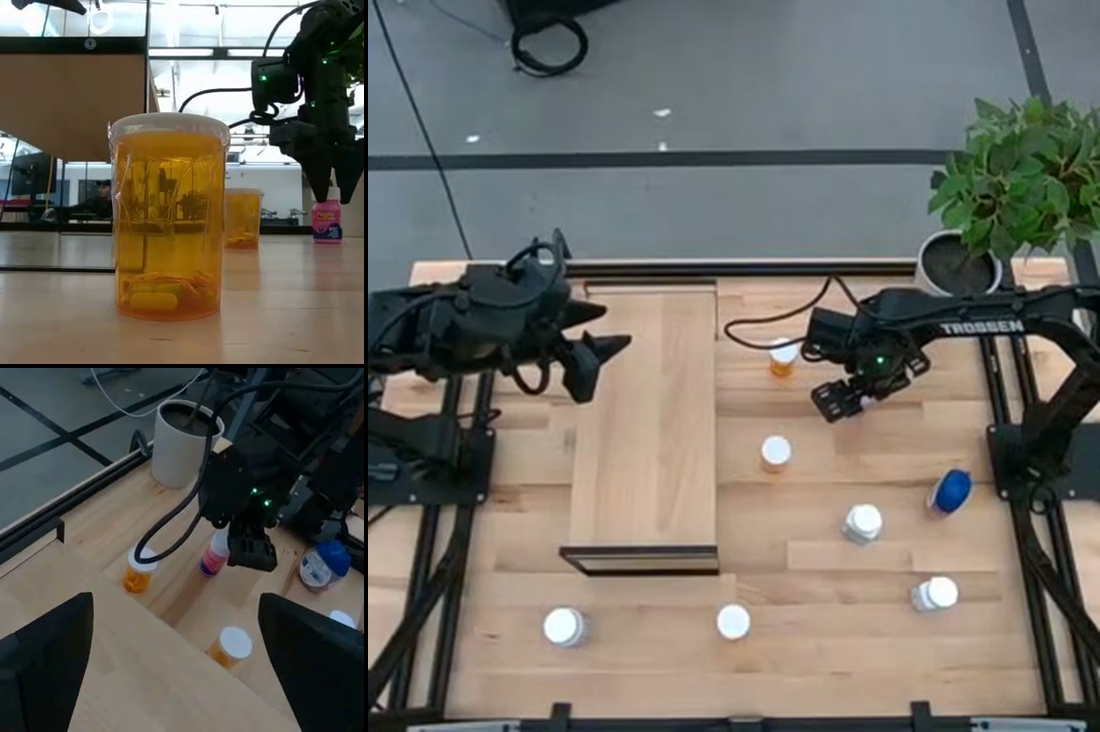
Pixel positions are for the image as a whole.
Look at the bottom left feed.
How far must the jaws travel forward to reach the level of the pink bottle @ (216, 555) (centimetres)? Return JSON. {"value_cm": 40.0}
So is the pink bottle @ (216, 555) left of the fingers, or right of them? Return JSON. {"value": "right"}
